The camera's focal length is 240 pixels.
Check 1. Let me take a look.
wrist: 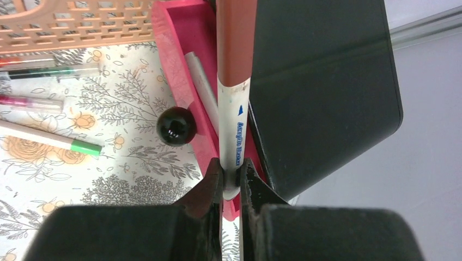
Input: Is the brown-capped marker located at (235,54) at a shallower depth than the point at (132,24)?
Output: Yes
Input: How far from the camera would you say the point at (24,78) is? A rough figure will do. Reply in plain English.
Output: Its depth is about 25 cm.
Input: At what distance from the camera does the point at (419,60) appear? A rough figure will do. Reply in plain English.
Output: I'd estimate 42 cm.
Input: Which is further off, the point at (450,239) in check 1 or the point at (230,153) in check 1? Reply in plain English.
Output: It's the point at (450,239) in check 1.
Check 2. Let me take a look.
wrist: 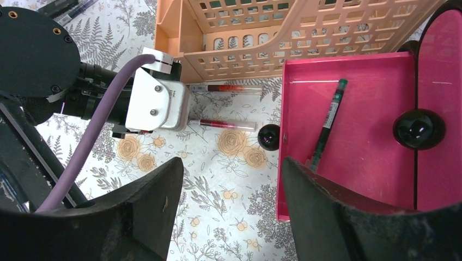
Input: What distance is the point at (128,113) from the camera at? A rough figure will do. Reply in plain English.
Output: 19 cm.
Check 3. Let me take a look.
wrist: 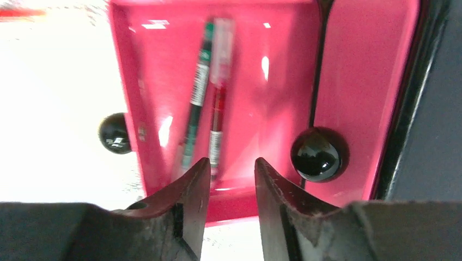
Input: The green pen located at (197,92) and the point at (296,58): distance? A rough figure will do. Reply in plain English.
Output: Looks like 8 cm.
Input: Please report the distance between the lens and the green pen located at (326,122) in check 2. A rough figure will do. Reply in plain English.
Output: The green pen located at (326,122) in check 2 sits about 26 cm away.
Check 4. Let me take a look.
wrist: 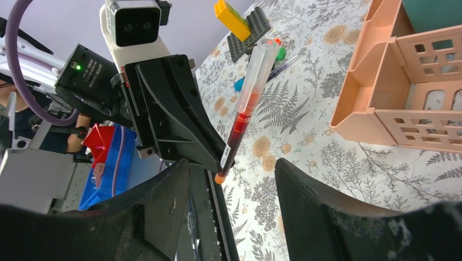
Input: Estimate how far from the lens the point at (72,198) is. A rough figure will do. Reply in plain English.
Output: I'd say 216 cm.
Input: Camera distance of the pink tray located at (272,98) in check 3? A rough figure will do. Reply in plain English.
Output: It's roughly 20 cm from the lens.
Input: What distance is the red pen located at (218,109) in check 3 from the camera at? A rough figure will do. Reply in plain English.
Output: About 18 cm.
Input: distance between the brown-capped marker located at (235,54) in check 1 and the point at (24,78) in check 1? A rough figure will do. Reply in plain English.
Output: roughly 29 cm
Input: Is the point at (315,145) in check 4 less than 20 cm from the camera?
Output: No
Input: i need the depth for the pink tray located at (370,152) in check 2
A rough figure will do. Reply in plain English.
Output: About 25 cm.
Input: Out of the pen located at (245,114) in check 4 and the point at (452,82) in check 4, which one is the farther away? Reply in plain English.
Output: The point at (452,82) in check 4 is farther.
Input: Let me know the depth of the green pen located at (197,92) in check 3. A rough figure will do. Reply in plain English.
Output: About 17 cm.
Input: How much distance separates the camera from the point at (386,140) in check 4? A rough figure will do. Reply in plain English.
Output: About 27 cm from the camera.
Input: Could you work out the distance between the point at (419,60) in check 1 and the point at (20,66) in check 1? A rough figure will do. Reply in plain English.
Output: Roughly 59 cm.
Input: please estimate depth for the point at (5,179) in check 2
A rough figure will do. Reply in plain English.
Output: Around 41 cm.
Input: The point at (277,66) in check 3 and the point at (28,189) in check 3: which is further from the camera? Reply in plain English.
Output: Looks like the point at (28,189) in check 3.
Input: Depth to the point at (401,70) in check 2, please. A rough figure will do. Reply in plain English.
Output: Around 24 cm.
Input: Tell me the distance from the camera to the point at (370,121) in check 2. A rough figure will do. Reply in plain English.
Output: 25 cm or so.
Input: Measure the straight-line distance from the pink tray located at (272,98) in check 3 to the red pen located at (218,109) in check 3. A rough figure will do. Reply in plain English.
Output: Somewhere around 5 cm.
